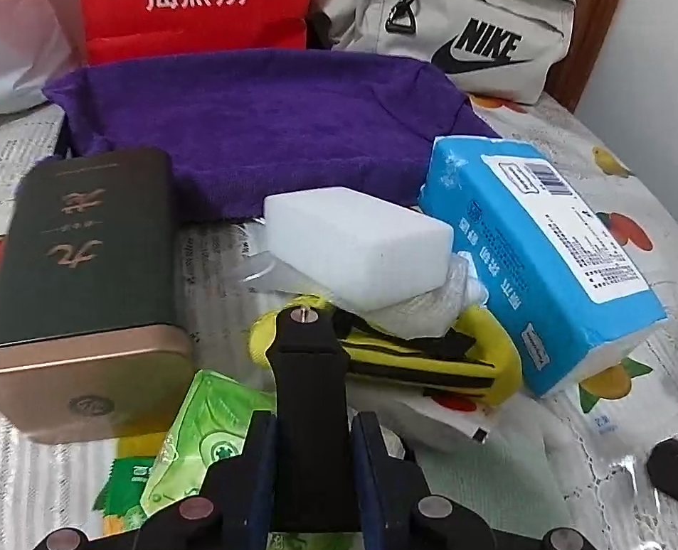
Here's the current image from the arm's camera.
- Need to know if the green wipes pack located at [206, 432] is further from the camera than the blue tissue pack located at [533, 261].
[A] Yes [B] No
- B
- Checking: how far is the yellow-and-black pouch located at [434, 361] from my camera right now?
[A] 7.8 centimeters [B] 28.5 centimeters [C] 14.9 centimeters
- C
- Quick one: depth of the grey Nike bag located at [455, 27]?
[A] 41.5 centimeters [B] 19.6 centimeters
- A
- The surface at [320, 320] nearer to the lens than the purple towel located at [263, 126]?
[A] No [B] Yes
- B
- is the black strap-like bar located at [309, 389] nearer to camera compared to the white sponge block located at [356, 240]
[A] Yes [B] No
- A
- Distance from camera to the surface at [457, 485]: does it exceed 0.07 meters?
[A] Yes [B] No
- A
